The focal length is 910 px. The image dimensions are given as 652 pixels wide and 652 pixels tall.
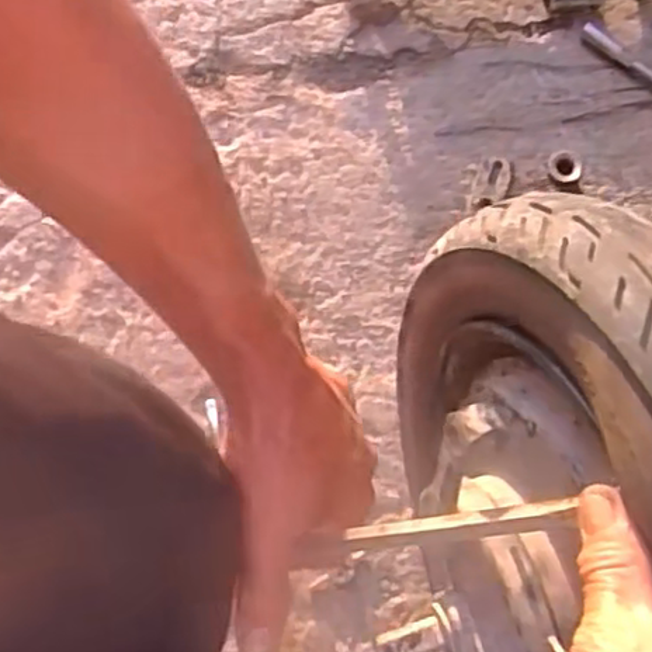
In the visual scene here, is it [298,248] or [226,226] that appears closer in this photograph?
[226,226]

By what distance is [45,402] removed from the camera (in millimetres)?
407

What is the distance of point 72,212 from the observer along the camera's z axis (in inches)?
14.00

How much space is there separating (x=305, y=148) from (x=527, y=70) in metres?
0.20

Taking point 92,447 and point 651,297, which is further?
point 92,447

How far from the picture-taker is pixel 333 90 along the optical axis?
73.3cm

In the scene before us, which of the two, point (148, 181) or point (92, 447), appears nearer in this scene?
point (148, 181)

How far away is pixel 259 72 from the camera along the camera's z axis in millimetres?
736

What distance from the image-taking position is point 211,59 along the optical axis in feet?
2.42

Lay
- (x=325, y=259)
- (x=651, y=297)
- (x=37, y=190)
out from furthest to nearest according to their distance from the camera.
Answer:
(x=325, y=259) → (x=37, y=190) → (x=651, y=297)

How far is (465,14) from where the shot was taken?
756 mm

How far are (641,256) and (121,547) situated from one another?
0.26m

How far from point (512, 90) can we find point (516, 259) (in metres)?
0.40

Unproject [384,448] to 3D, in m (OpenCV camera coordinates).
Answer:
(0.041, 0.086, 0.651)

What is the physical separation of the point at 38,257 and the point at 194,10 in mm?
246

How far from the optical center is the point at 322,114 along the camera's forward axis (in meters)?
0.73

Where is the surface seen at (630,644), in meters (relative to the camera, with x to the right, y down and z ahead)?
(0.093, 0.097, 0.286)

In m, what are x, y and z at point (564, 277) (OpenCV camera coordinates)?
(0.091, -0.019, 0.347)

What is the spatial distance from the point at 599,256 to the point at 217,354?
17.0 centimetres

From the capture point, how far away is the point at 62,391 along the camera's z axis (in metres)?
0.41

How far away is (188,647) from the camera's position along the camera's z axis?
1.377 ft

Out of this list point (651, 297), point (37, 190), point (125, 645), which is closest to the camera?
point (651, 297)

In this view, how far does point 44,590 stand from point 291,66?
0.47m
